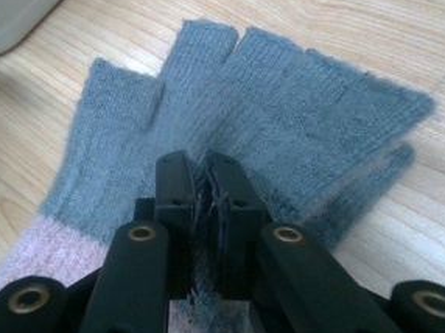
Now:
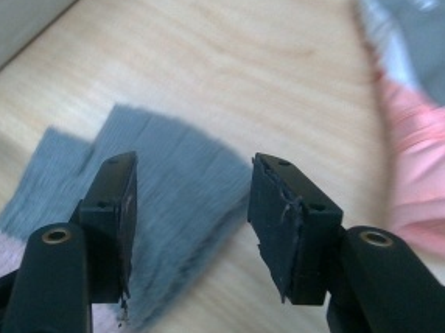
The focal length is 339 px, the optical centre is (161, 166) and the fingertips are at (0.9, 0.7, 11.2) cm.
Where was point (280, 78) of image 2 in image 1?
[416, 11]
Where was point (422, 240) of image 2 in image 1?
out of view
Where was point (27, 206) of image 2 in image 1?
[83, 180]
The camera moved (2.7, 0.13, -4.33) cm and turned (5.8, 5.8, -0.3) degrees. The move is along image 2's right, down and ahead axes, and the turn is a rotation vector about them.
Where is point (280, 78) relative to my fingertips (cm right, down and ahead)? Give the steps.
Match in image 1: (416, 11)
Lens distortion: small
With the camera's turn undone = (416, 11) rotated by (-5.8, -5.8, 0.3) degrees = (358, 60)
Disparity in x = 358 − 280 = 78 px
Pixels from centre = 358 − 161 = 197 px
Depth = (focal length × move right − pixels from centre × move ahead) ÷ disparity = (339 × 2.7 − 197 × (-4.33)) ÷ 78 = (915.3 − (-853.01)) ÷ 78 = 1768.31 ÷ 78 = 22.7 cm
Right of the camera = (x − centre x) × depth ÷ focal length = (280 − 161) × 22.7 ÷ 339 = 8.0 cm
Down from the camera = (y − centre y) × depth ÷ focal length = (78 − 166) × 22.7 ÷ 339 = -5.9 cm
From the fingertips = (right, down, depth) − fingertips = (8.0, -5.9, 22.7) − (0.9, 0.7, 11.2) = (7.1, -6.6, 11.5) cm
Is that point where the fingertips would close? no
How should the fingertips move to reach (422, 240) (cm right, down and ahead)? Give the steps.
Match in image 1: out of view, so can't triangulate
Depth by eye ≈ 15.3 cm
Right of the camera = (x − centre x) × depth ÷ focal length = (422 − 161) × 15.3 ÷ 339 = 11.8 cm
Down from the camera = (y − centre y) × depth ÷ focal length = (240 − 166) × 15.3 ÷ 339 = 3.3 cm
From the fingertips = (right, down, depth) − fingertips = (11.8, 3.3, 15.3) − (0.9, 0.7, 11.2) = (10.9, 2.6, 4.1) cm
Is that point where the fingertips would close? no
